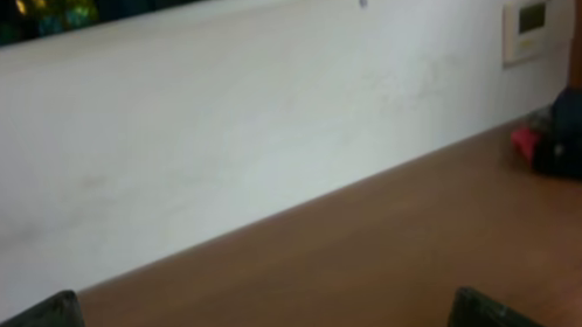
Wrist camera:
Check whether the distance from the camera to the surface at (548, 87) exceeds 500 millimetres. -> yes
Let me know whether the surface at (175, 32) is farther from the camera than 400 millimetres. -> yes
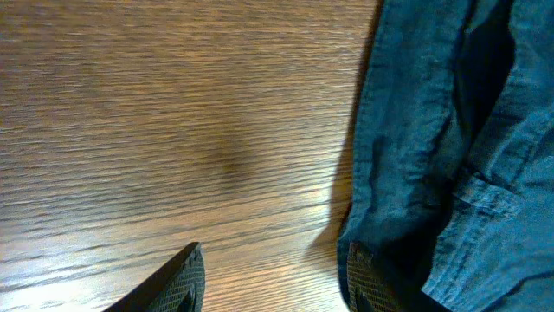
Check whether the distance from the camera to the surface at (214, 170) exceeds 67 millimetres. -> yes
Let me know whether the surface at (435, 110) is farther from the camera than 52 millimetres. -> yes
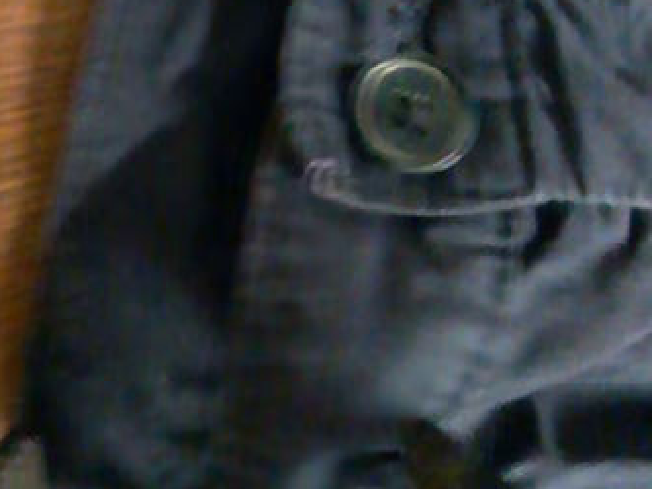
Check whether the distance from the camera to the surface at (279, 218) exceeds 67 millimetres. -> yes
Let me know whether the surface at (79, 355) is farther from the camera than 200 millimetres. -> no
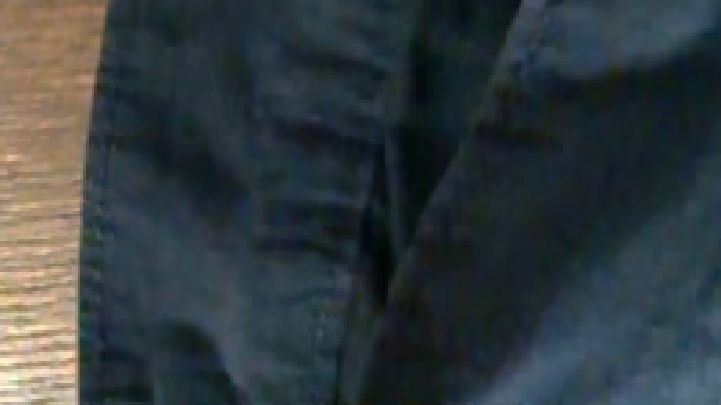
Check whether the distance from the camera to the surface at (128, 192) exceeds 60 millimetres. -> yes
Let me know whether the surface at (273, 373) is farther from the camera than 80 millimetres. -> yes
